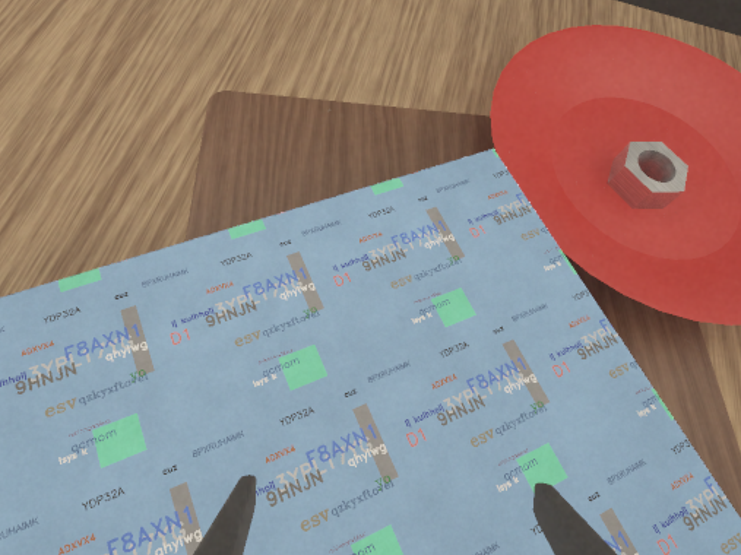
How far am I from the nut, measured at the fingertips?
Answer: The gap is 274 mm.
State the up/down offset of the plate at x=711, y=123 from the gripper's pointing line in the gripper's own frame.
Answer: Estimate: 85 mm up.
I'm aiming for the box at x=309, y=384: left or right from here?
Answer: Left, judging by the image.
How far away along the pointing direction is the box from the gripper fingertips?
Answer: 96 mm forward.
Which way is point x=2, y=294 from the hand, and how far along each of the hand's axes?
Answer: 153 mm left, 5 mm up and 139 mm forward to reach point x=2, y=294.
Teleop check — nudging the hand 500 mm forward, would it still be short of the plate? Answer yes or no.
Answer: No
